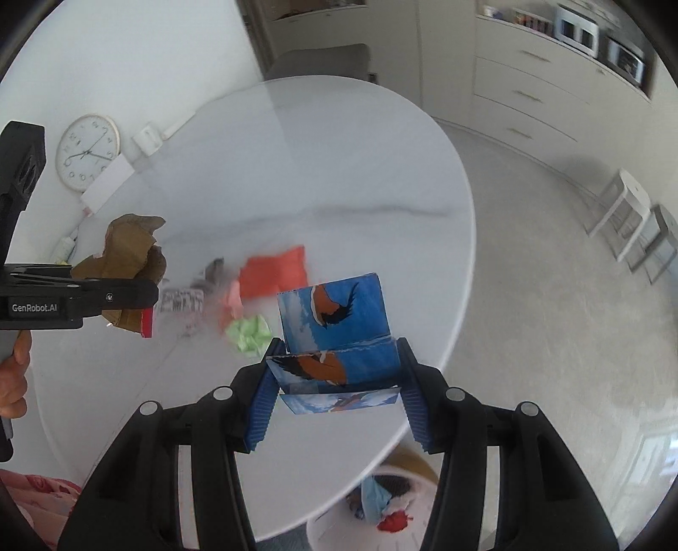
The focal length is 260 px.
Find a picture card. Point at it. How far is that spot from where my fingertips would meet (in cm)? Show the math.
Where the fingertips would meet: at (340, 351), depth ≈ 12.9 cm
Picture card: at (337, 314), depth ≈ 11.3 cm
Ahead = object depth - fingertip depth = 11.3 - 12.9 = -1.6 cm
Right of the fingertips ≈ -0.1 cm
Down from the fingertips ≈ -2.1 cm
Total distance = √(ahead² + right² + down²) = √((-1.6)² + (-0.1)² + (-2.1)²) = 2.6 cm
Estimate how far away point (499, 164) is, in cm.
133.9
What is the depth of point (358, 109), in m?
0.47
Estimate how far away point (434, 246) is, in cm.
27.6
